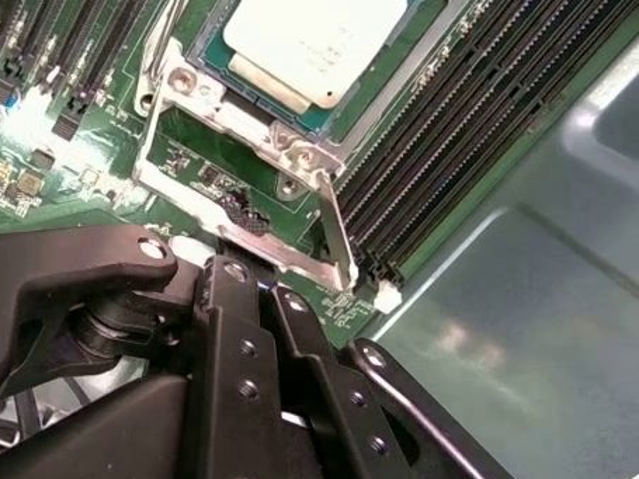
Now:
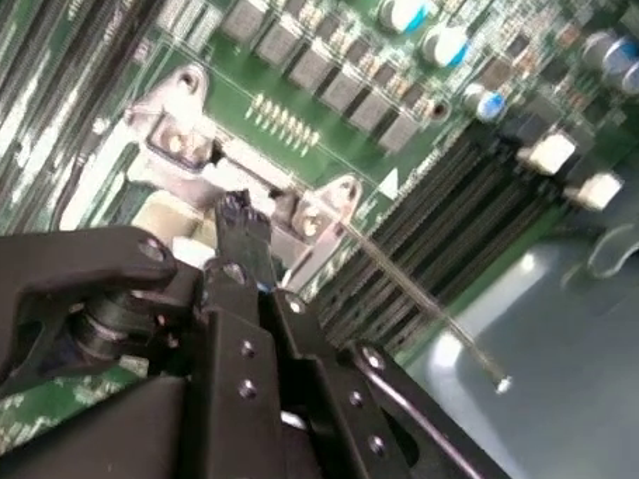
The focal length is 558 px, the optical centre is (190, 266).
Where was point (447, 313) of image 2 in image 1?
[582, 80]
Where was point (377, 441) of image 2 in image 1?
on the gripper
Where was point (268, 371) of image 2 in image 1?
on the gripper
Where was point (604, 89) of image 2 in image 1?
out of view
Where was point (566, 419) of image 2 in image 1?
out of view
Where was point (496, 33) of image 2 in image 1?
out of view
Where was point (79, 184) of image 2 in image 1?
out of view
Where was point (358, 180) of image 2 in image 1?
out of view
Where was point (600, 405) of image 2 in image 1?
out of view
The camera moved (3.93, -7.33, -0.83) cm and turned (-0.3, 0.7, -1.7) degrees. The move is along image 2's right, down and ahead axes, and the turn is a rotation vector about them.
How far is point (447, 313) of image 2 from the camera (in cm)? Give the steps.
In image 1: (582, 80)
Lens distortion: small
Corrected for the turn = (582, 80) rotated by (0.3, -0.7, 1.7) degrees = (578, 90)
Disparity in y = 90 − 313 = -223 px
Pixels from centre = 90 − 266 = -176 px
Depth = (focal length × move down − pixels from centre × move ahead) ÷ disparity = (558 × (-7.33) − (-176) × (-0.83)) ÷ (-223) = (-4090.14 − 146.08) ÷ (-223) = -4236.22 ÷ (-223) = 19.0 cm
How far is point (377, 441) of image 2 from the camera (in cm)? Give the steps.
In image 1: it moves with the camera, so can't triangulate
Depth by eye ≈ 8.6 cm
